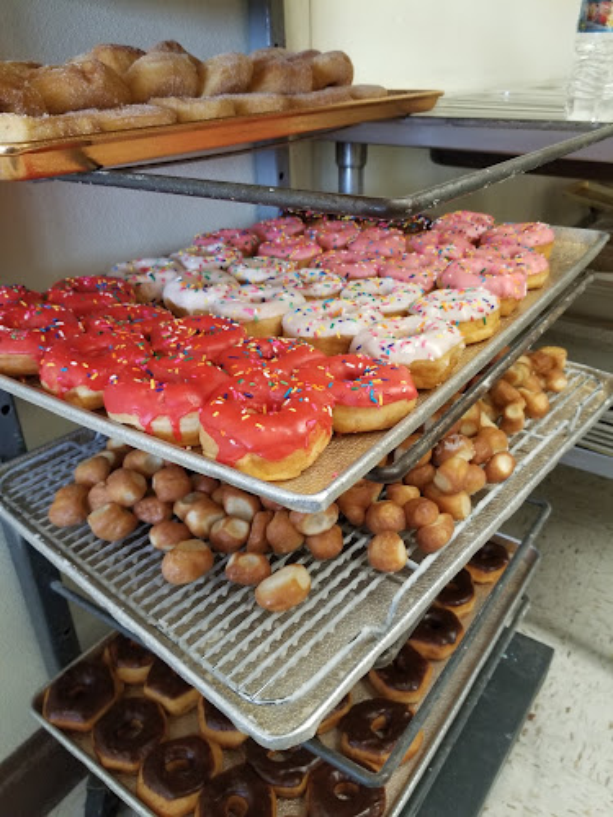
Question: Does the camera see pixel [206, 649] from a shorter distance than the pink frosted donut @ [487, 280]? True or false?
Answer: True.

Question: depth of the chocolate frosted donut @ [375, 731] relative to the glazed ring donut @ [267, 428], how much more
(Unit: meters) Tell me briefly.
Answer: Around 0.222 m deeper.

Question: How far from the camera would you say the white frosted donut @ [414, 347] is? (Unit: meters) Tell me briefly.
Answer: Maybe 0.839 m.

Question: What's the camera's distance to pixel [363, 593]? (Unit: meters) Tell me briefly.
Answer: Somewhere near 0.827 m.

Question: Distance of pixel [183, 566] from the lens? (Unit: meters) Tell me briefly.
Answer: Depth: 0.833 m.

